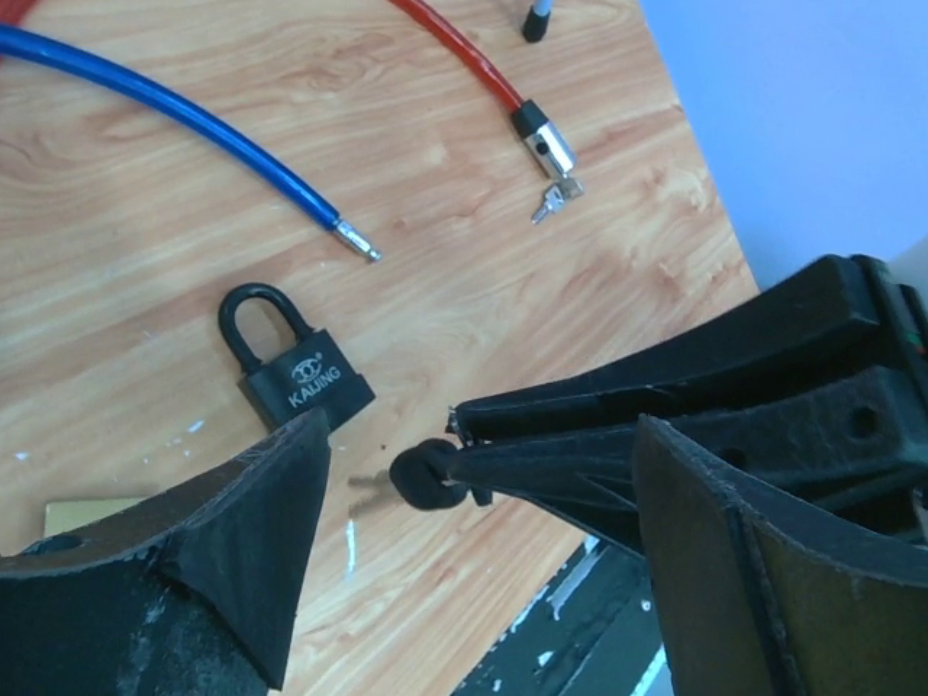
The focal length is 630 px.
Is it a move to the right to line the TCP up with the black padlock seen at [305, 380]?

no

